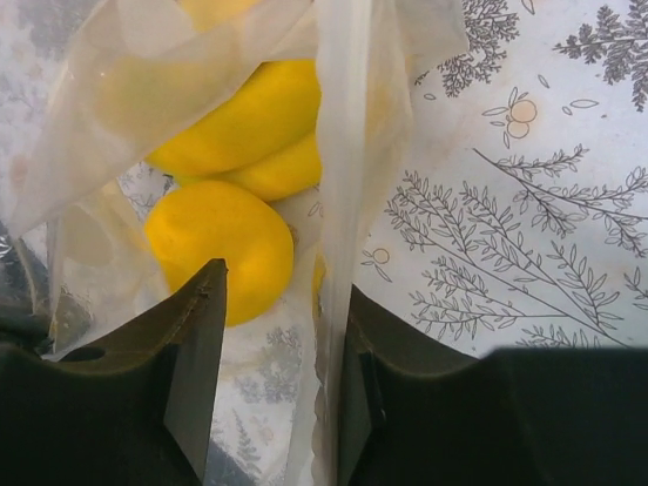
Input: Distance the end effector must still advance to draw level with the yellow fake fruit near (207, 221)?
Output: Around 1.9 inches forward.
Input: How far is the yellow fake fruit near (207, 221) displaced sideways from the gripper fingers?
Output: Best guess: 1.1 inches left.
